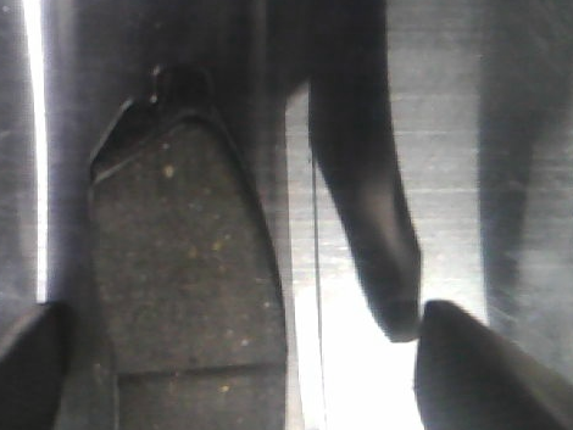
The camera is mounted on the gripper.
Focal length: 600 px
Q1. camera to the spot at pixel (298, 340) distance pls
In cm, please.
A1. Around 13.5 centimetres

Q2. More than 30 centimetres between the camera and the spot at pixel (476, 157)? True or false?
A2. False

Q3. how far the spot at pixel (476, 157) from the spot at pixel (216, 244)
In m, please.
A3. Around 0.057 metres

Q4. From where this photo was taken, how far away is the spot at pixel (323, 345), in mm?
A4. Around 137 millimetres

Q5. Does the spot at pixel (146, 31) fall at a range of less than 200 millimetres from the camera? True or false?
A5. True

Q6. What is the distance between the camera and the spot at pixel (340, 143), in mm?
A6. Around 124 millimetres

